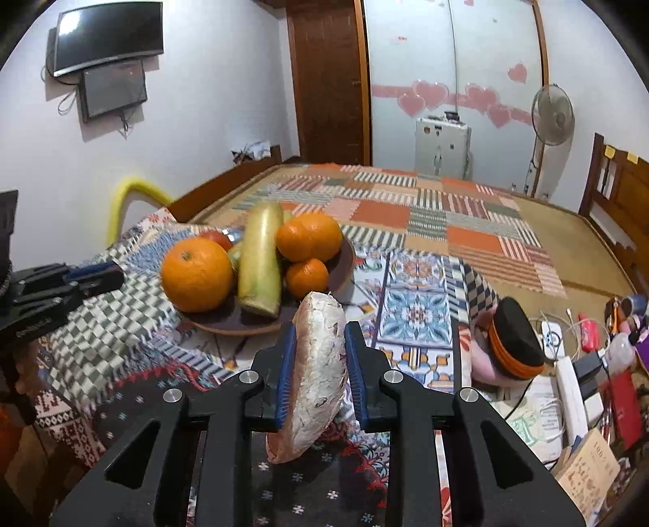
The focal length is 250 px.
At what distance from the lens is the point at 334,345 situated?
4.33 inches

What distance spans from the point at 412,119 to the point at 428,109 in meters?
0.166

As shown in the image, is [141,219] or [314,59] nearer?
[141,219]

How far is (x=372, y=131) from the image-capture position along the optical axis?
1.808 m

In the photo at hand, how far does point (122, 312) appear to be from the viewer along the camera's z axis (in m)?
0.235

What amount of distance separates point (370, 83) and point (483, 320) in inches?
78.08

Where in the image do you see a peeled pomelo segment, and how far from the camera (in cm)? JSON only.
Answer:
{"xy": [314, 377], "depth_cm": 10.1}

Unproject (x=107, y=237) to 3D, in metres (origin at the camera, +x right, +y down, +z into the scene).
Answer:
(-1.116, -0.171, 0.986)

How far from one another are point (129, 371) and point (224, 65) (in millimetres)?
2185

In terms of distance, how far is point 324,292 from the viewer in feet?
0.701

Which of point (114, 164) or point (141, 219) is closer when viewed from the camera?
point (114, 164)

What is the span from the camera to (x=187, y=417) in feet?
0.199

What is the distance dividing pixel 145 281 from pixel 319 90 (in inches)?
108.26

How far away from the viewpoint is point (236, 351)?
193mm

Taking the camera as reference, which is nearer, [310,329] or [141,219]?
[310,329]

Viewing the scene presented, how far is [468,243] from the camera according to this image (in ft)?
2.042

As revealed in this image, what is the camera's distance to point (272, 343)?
200 mm

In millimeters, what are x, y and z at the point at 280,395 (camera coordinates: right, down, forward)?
(-12, 42, 76)
